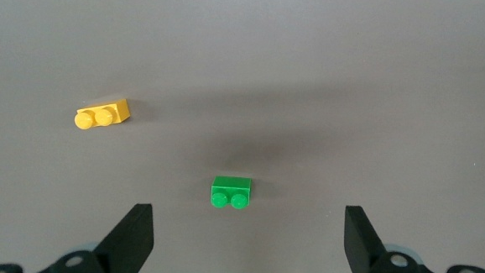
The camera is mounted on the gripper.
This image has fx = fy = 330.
- A scan reads the image's pixels row by row starting from the top. Which does it reach first, the green brick located at [228, 190] or the yellow block located at [111, 112]?
a) the green brick
b) the yellow block
- b
- Looking from the camera, should the label 'the green brick located at [228, 190] is on the right of the yellow block located at [111, 112]' be rejected?
a) no
b) yes
- a
- If someone behind the camera can't find the yellow block located at [111, 112], should I say check to the right or left of the green brick located at [228, 190]?
a) left
b) right
- a
